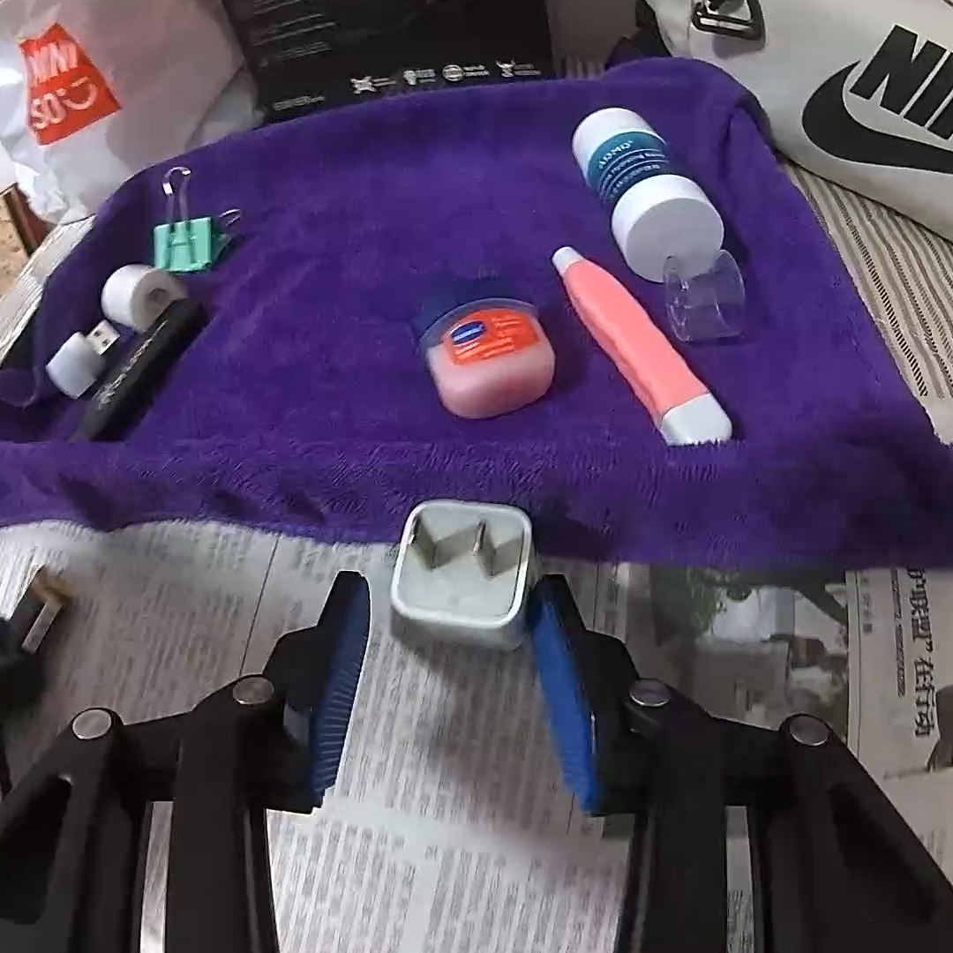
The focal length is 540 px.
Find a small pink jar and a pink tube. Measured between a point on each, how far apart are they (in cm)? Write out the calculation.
Small pink jar: at (484, 341), depth ≈ 14.4 cm
Pink tube: at (685, 413), depth ≈ 13.0 cm
Difference across the image ≈ 5.5 cm
Depth difference = 14.4 - 13.0 = 1.4 cm
Straight-line distance = √(difference across the image² + depth difference²) = √(5.5² + 1.4²) = 5.7 cm
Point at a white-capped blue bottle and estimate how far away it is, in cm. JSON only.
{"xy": [665, 218], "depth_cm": 14.8}
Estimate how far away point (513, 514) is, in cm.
11.1
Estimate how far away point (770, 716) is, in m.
0.100
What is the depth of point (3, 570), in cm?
17.0
